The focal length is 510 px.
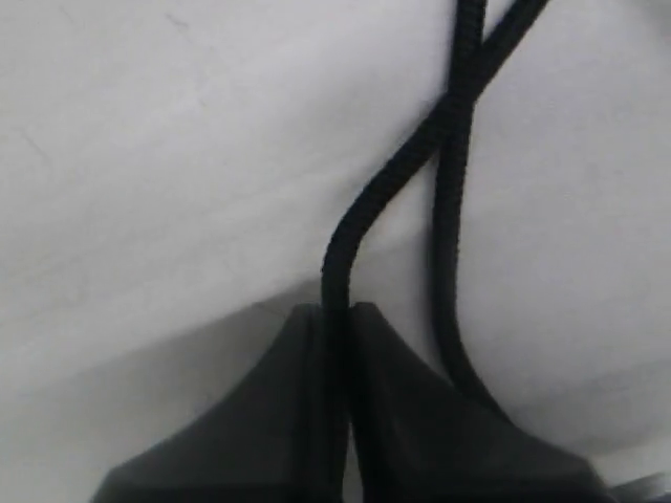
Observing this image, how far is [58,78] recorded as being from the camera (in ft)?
0.443

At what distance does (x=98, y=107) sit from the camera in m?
0.135

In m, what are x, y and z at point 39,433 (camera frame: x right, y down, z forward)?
(-0.088, 0.061, 0.155)

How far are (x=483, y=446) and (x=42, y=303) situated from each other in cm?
13.2

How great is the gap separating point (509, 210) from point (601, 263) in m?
0.026

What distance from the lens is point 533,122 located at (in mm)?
124

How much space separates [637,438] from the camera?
0.136 m

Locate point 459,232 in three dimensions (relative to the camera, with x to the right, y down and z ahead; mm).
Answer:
(32, 1, 130)

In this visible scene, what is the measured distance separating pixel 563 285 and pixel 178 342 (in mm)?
104

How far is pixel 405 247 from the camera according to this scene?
13.3 centimetres

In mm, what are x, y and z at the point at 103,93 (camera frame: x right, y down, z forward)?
(-59, -35, 134)

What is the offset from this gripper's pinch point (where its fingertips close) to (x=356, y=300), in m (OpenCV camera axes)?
(0.005, -0.013, 0.018)

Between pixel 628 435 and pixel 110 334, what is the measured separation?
0.467 ft

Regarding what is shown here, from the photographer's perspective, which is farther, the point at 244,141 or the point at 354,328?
the point at 244,141

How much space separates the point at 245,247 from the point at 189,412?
52 millimetres

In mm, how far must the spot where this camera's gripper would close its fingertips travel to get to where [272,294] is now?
30

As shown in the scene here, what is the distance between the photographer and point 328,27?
12.5 cm

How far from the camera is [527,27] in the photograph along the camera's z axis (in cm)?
11.8

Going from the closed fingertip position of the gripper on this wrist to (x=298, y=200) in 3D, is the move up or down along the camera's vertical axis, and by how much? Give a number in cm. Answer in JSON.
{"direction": "up", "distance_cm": 3.9}

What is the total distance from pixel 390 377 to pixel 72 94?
0.360 ft

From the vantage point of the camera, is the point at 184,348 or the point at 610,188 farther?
the point at 184,348

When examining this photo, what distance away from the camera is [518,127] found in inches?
4.91

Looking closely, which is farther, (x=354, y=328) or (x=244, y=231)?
(x=244, y=231)

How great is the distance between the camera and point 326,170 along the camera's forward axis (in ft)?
0.432

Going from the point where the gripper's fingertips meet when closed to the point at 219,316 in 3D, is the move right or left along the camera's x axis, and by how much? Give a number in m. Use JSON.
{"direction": "left", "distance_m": 0.033}
